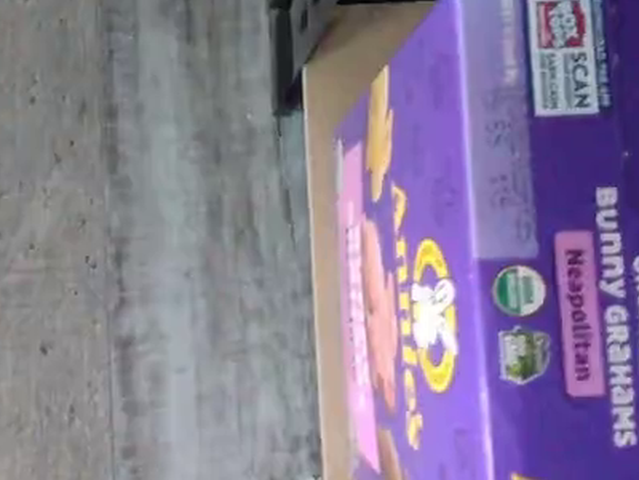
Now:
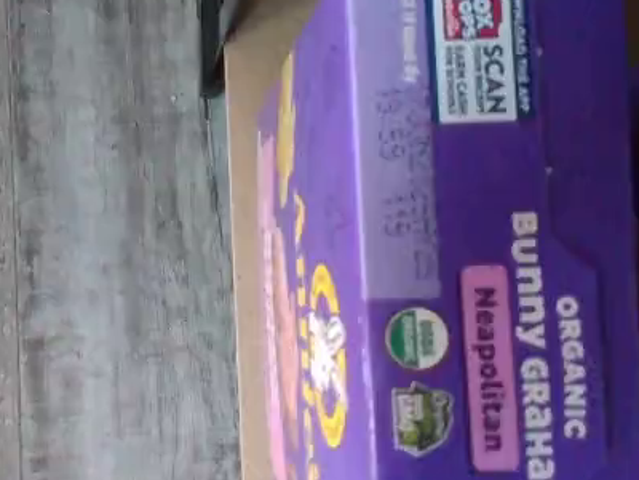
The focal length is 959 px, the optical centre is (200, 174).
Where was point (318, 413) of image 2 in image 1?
[422, 368]
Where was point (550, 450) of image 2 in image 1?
[630, 380]
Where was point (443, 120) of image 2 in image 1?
[538, 113]
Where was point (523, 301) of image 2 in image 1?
[605, 260]
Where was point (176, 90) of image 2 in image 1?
[251, 108]
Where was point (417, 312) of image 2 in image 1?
[519, 270]
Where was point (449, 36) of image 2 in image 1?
[542, 45]
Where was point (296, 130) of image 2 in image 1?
[394, 132]
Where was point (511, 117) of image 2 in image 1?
[594, 111]
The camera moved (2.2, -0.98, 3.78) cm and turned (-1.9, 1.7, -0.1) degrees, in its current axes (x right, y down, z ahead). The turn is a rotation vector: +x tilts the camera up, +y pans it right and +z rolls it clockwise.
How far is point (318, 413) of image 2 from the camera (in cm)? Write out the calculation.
In image 1: (422, 368)
Lens distortion: small
Without the rotation = (422, 368) rotated by (1.9, -1.7, 0.1) degrees = (391, 334)
Disparity in y = 334 − 413 = -79 px
Pixels from centre = 334 − 174 = 160 px
Depth = (focal length × move down − pixels from centre × move ahead) / disparity = (959 × (-0.98) − 160 × 3.78) / (-79) = (-939.82 − 604.8) / (-79) = -1544.62 / (-79) = 19.6 cm
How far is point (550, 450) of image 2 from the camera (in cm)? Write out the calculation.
In image 1: (630, 380)
Lens distortion: small
Without the rotation = (630, 380) rotated by (1.9, -1.7, 0.1) degrees = (593, 345)
Disparity in y = 345 − 450 = -105 px
Pixels from centre = 345 − 174 = 171 px
Depth = (focal length × move down − pixels from centre × move ahead) / disparity = (959 × (-0.98) − 171 × 3.78) / (-105) = (-939.82 − 646.38) / (-105) = -1586.2 / (-105) = 15.1 cm
